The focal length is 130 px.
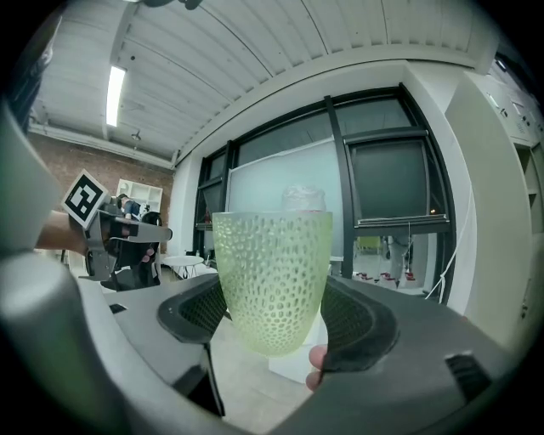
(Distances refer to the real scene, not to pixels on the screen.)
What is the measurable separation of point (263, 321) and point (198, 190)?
9.441ft

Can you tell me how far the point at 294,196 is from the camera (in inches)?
26.61

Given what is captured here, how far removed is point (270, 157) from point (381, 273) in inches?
77.38

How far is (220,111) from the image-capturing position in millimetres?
1702

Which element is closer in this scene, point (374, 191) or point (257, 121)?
point (374, 191)

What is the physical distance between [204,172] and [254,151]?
1.387 m

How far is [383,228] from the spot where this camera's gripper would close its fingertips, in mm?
1129

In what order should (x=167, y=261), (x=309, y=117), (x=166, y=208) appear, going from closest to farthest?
(x=167, y=261) < (x=309, y=117) < (x=166, y=208)

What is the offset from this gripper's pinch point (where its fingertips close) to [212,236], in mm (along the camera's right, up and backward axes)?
(-1138, -371, -2154)

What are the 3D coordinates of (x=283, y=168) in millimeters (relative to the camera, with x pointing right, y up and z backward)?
(121, 535, -1463)

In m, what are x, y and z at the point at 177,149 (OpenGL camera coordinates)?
(-2.360, 1.580, -2.541)

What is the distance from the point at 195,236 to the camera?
7.661 feet

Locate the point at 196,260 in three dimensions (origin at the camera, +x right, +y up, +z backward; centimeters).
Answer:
(-91.8, -55.8, -136.5)

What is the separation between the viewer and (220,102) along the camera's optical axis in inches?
60.00

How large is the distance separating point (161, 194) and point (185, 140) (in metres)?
1.404

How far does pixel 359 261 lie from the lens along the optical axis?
1.228 metres

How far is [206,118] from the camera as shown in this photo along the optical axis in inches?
70.74

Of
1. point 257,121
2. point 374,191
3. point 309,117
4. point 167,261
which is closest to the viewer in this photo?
point 374,191

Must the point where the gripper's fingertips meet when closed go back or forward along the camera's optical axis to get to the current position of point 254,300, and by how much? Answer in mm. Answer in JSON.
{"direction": "back", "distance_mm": 44}

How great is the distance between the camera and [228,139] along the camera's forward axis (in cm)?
202.5

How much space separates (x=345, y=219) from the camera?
3.210ft

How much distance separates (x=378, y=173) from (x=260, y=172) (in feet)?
4.387

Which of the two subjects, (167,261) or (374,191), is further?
(167,261)

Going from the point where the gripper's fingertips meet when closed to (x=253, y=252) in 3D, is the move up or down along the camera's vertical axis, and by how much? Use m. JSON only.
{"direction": "up", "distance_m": 0.035}

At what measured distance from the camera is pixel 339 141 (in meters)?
1.048

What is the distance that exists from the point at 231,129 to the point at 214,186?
103.0 centimetres

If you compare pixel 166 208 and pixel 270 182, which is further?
pixel 166 208
